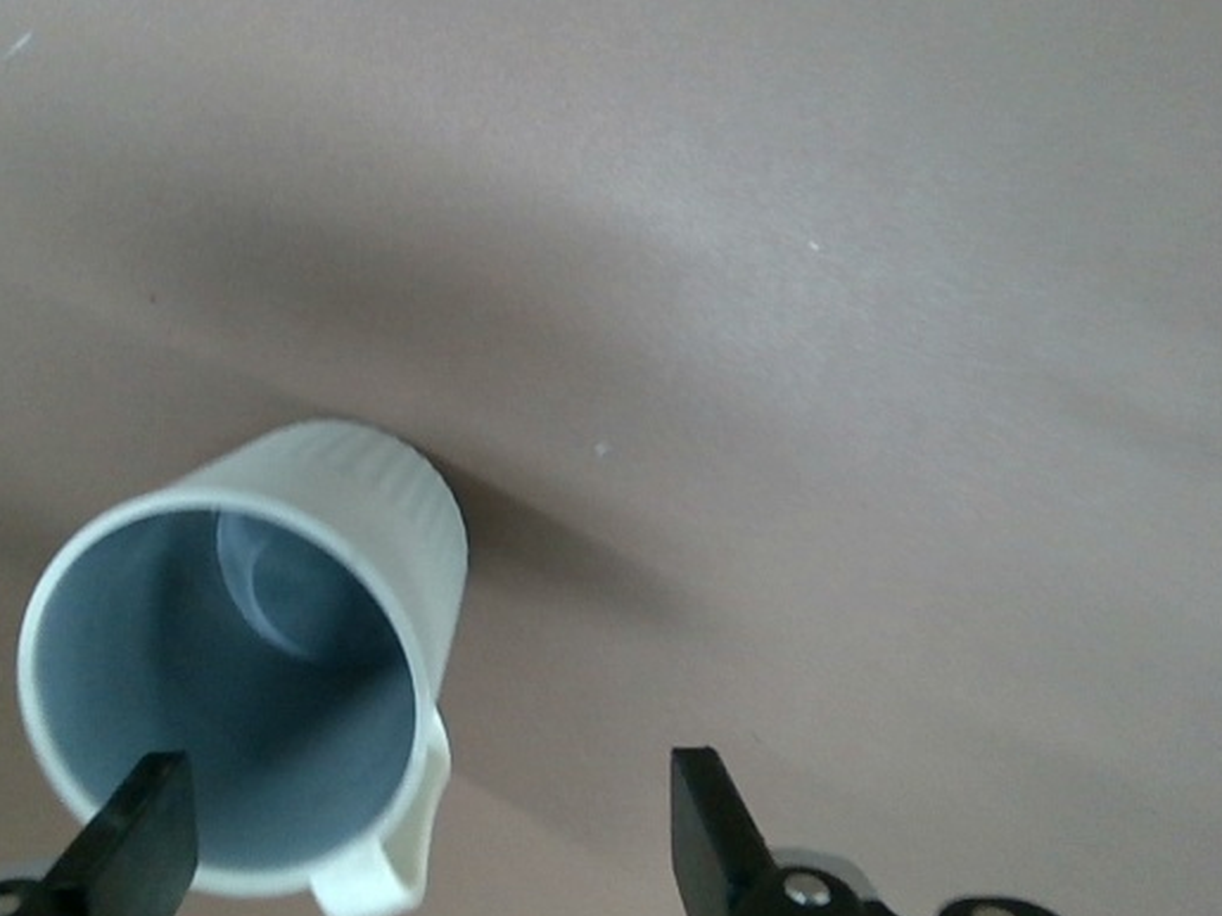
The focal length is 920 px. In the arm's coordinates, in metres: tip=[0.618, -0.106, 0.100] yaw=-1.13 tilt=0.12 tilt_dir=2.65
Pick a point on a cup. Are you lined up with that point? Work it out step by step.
Cup: at (255, 618)
Going straight down, the gripper lands at: (488, 573)
Error right in the picture ≈ -0.070 m
Error up in the picture ≈ -0.013 m
Picture right, in the arm's axes = (cos(yaw), sin(yaw)) = (cos(-1.13), sin(-1.13)) = (0.427, -0.904)
Picture up, in the arm's axes = (-sin(yaw), cos(yaw)) = (0.904, 0.427)
Move = error right × picture right + error up × picture up = -0.070 × (0.427, -0.904) + (-0.013) × (0.904, 0.427) = (-0.042, 0.058) m
New position = tip + move = (0.618, -0.106) + (-0.042, 0.058) = (0.576, -0.048) m
Distance to move = √((-0.042)² + 0.058²) = 0.072 m
Lined up (within 0.02 m)? 0.072 ≥ 0.02, so no
